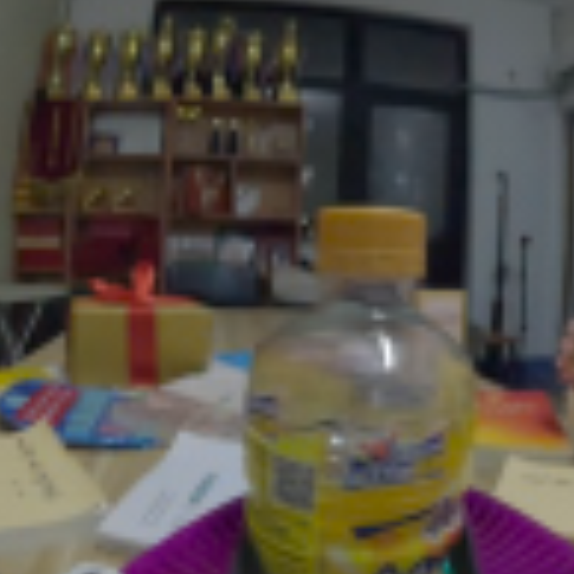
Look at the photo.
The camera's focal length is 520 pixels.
farther of pixel (263,221) and pixel (239,452)	Pixel (263,221)
farther of pixel (269,298) and pixel (571,204)	Pixel (571,204)
farther of pixel (150,328) and pixel (505,133)	Pixel (505,133)
pixel (571,204) to pixel (150,328) dist	364 cm
estimated 3D distance, pixel (269,298) to pixel (505,133)	214 cm
pixel (263,221) to pixel (8,204) dist	156 cm
range to pixel (8,204)	274 cm
